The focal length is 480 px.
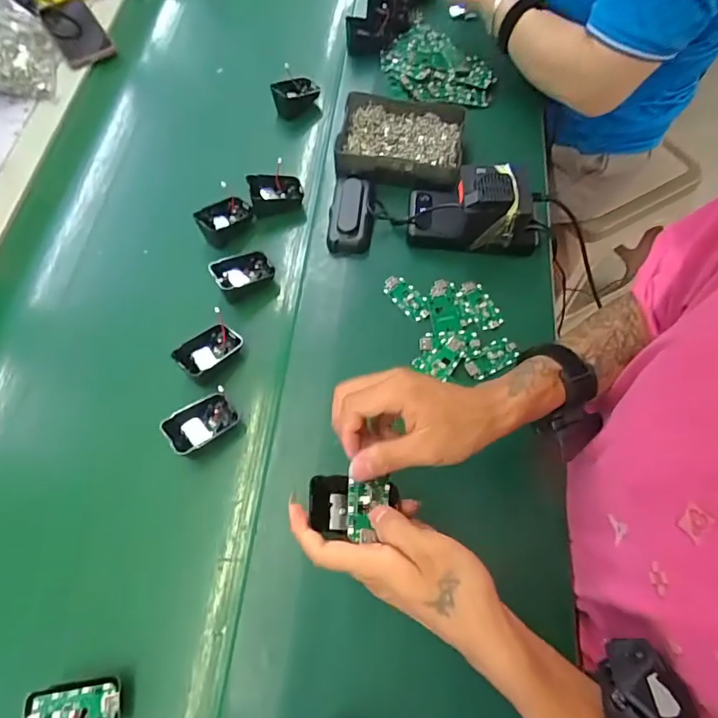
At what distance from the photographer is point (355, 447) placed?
35.2 cm

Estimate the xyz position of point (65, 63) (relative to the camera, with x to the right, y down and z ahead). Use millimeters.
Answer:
(-455, -458, 742)

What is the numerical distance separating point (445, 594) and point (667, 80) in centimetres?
79.2

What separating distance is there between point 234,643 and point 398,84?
2.393ft

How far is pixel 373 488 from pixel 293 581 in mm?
151

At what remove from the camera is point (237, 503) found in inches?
18.67

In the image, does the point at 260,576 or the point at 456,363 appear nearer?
the point at 260,576

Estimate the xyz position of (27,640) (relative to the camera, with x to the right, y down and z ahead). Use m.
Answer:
(-0.391, 0.332, 0.566)

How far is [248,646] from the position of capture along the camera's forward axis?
41.8 centimetres

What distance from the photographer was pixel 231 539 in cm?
46.6

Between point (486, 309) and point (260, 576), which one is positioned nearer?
point (260, 576)

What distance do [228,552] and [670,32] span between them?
753mm

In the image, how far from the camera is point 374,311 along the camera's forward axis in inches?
21.80

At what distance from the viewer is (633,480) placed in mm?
337

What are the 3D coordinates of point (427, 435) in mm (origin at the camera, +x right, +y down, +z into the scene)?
(50, 55, 347)

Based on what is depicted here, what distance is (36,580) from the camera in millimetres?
608

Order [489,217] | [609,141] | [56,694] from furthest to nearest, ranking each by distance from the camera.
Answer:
[609,141], [489,217], [56,694]

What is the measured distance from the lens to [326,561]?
31.7 cm

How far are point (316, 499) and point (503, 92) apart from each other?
2.154 ft

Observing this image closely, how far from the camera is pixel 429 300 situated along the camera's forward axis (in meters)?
0.55

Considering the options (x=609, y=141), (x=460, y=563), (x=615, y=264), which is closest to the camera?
(x=460, y=563)

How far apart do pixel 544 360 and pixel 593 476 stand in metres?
0.10
